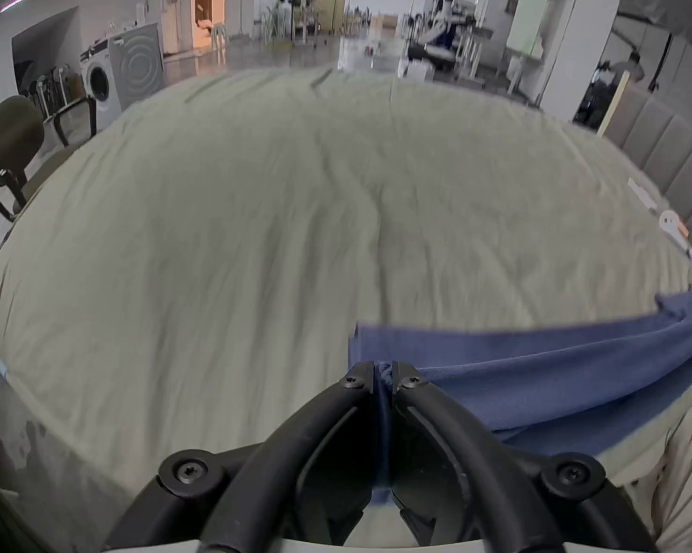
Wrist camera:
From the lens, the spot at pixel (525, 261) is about 276mm away.
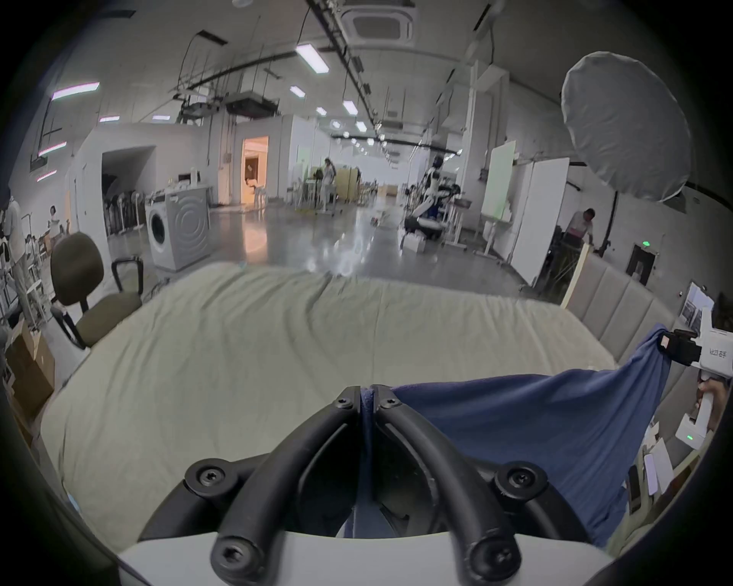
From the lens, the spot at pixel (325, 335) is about 579mm away.
